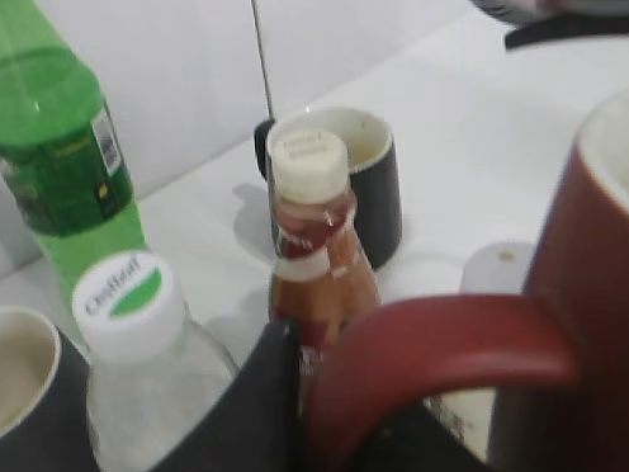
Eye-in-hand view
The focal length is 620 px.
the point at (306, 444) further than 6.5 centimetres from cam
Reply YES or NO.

YES

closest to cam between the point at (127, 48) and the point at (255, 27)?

the point at (127, 48)

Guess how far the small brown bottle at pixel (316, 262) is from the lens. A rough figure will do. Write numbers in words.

twenty-eight centimetres

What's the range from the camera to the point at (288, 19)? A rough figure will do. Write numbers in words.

fifty-five centimetres

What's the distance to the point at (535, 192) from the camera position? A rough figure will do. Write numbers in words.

forty-eight centimetres

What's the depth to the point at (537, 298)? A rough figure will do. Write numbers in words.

eight centimetres

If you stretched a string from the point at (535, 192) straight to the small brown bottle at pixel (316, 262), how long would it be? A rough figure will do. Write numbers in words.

twenty-six centimetres

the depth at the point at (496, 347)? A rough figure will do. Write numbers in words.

seven centimetres

